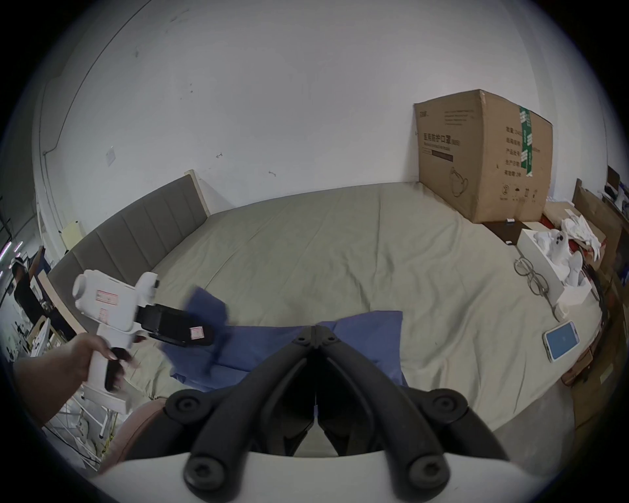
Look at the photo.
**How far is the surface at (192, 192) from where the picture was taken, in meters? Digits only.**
1.087

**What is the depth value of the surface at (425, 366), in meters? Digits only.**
0.234

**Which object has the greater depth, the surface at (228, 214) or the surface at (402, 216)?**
surface at (228, 214)

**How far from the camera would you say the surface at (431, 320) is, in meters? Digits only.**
0.301

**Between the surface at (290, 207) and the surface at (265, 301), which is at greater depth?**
surface at (290, 207)

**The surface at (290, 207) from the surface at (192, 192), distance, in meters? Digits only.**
0.765

